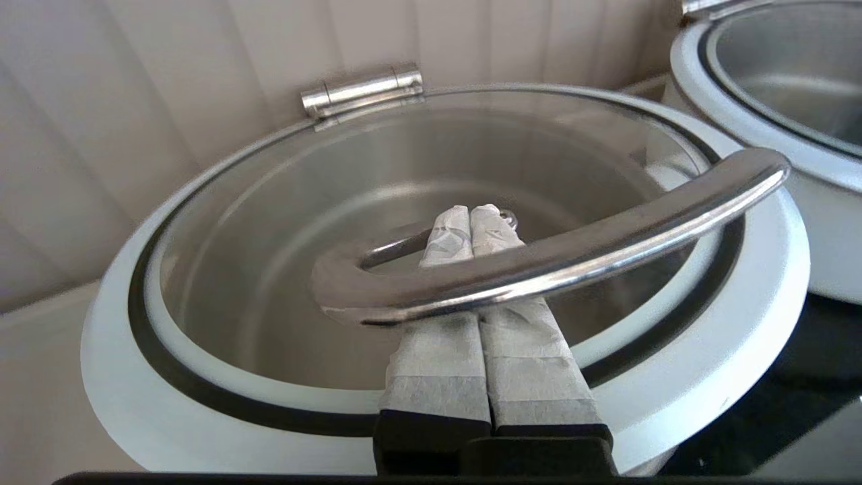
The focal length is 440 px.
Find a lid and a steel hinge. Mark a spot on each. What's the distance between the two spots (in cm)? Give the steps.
Lid: at (773, 34), depth ≈ 51.1 cm
Steel hinge: at (348, 98), depth ≈ 40.8 cm
Offset in the image plane ≈ 50.1 cm
Depth offset = 51.1 - 40.8 = 10.3 cm
Total distance = √(offset in the image plane² + depth offset²) = √(50.1² + 10.3²) = 51.1 cm
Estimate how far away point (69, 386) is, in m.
0.340
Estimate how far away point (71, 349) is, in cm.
36.1
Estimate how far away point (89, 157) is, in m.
0.359
